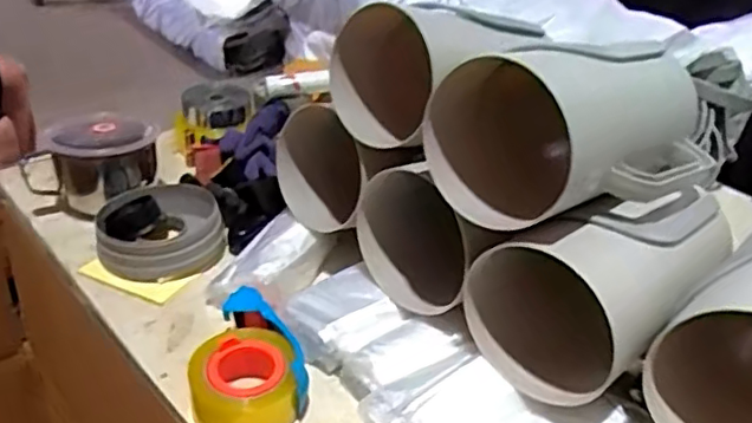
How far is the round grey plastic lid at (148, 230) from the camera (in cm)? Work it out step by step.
Endpoints: (95, 232), (225, 232)
Real size ≈ 16.8 cm
Apparent size = 225 − 95 = 130 px
Focal length ≈ 690 px
Distance from the camera = focal length × real size ÷ apparent size = 690 × 16.8 ÷ 130 = 89.2 cm
